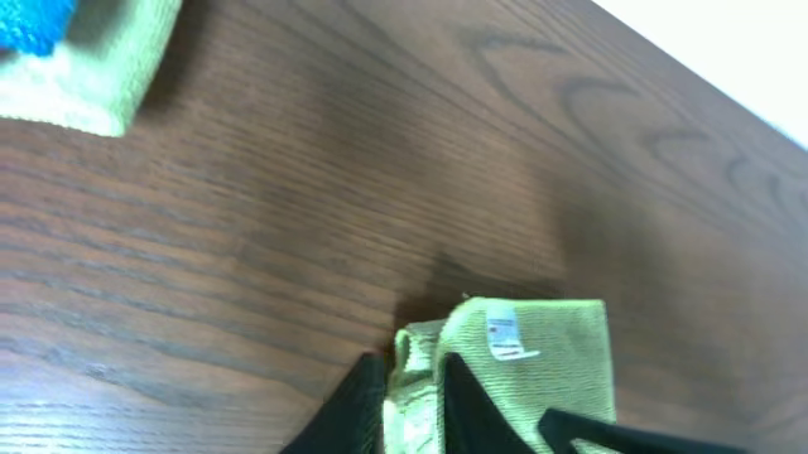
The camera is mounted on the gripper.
The sideways and vertical offset from the gripper's axis to the cloth @ x=559, y=378 is 87 mm right and 107 mm down.
From the viewpoint of this photo, the cloth @ x=559, y=378 is 232 mm away.
